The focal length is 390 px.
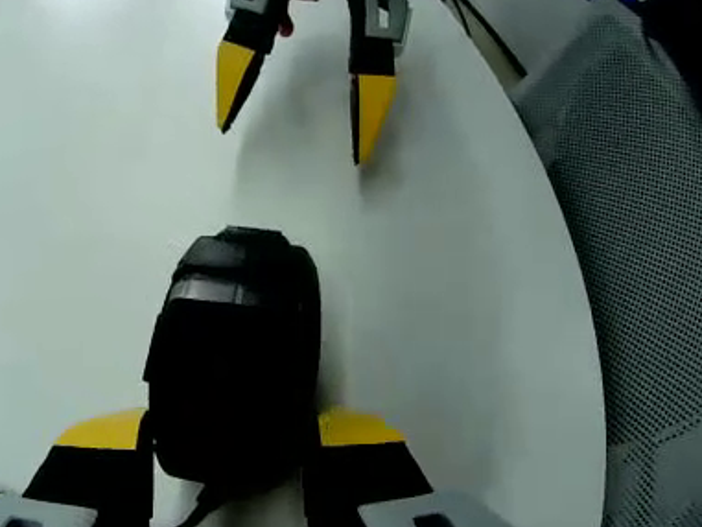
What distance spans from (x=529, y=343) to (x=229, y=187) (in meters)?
0.201

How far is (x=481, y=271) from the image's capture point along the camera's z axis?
22.6 centimetres

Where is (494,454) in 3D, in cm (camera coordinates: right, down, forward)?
(7.9, 9.7, 17.6)

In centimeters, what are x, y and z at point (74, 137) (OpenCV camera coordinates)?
(-19.3, -8.8, 21.5)

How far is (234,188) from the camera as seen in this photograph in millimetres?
220

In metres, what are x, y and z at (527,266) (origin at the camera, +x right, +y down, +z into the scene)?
(0.116, 0.005, 0.236)

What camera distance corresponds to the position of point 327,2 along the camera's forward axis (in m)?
0.373

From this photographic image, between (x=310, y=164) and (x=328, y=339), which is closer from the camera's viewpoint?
(x=328, y=339)

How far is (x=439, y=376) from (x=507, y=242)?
0.102 m

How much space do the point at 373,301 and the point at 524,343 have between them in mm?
95

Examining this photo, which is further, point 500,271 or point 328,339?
point 500,271

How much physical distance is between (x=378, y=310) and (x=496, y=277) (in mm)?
80

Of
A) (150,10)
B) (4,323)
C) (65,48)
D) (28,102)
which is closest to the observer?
(4,323)

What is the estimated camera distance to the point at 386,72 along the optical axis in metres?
0.207

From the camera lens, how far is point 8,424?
0.410ft

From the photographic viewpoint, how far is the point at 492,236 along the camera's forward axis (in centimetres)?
24.1

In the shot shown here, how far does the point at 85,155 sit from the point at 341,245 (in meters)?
0.181

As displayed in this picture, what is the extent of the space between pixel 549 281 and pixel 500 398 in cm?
8.8

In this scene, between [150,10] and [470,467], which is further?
[150,10]

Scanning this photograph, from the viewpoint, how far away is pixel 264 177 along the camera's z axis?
22.8 centimetres

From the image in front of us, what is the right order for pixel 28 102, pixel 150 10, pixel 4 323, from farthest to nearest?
1. pixel 150 10
2. pixel 28 102
3. pixel 4 323

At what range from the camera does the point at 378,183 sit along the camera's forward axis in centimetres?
24.3

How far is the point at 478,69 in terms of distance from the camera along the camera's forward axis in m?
0.350
